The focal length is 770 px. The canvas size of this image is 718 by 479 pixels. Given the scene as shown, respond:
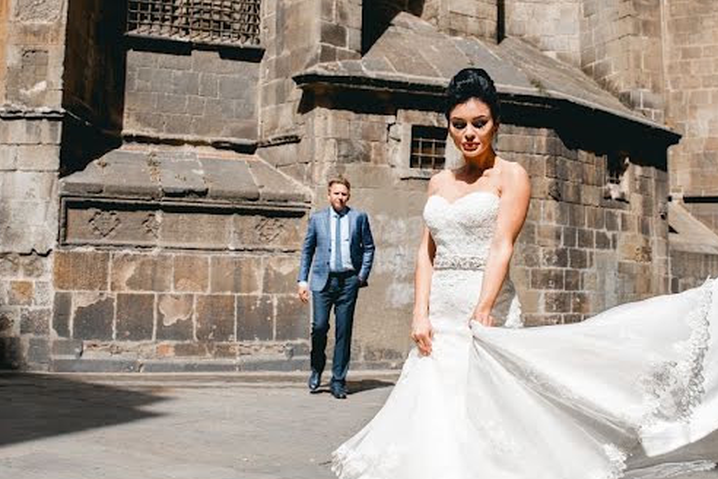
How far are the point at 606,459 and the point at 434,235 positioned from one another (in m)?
0.95

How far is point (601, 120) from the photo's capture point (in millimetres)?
11379

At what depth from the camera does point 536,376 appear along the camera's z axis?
2348 mm

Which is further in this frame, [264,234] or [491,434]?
[264,234]

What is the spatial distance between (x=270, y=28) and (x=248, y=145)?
68.2 inches

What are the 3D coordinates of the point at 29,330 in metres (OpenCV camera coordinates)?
(-3.67, 1.00, 8.85)

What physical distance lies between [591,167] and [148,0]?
22.7ft

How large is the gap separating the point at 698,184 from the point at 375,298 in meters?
9.44

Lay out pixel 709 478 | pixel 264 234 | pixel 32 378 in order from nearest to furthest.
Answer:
pixel 709 478, pixel 32 378, pixel 264 234

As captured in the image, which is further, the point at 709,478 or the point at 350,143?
the point at 350,143

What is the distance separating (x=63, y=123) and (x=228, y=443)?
5.48 m

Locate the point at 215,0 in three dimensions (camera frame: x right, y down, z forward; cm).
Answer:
(-208, -347, 1109)

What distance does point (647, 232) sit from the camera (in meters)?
12.5

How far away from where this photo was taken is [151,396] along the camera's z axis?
7.21 meters

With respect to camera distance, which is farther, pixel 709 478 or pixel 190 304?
pixel 190 304

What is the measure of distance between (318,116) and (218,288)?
8.22ft

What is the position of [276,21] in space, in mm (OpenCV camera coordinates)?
(-1178, -3131, 10924)

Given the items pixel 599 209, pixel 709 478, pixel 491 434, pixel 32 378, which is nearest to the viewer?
pixel 491 434

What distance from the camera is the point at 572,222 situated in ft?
36.3

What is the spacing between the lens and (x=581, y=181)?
11.3 metres

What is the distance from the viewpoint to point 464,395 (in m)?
2.41

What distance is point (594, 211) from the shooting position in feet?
37.7

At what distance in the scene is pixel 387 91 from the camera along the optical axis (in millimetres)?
9930
